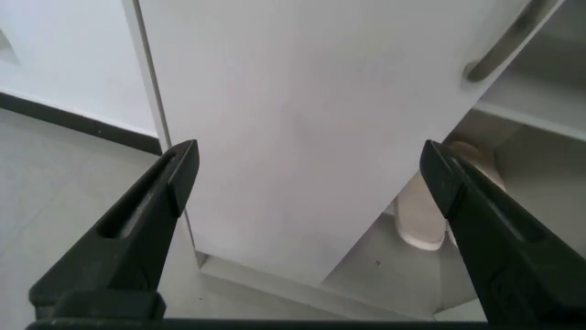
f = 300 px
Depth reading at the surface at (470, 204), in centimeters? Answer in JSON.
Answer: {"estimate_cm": 9.0}
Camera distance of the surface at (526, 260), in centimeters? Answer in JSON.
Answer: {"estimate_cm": 6.8}
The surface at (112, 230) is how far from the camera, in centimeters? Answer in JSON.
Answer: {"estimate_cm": 7.5}
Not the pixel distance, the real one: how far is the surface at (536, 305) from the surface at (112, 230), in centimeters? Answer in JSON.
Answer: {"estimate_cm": 10.1}
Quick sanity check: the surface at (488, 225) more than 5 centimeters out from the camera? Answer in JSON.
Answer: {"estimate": true}
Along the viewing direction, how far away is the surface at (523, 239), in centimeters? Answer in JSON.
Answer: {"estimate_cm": 7.5}
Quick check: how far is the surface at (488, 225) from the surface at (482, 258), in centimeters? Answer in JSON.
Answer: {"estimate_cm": 1.1}
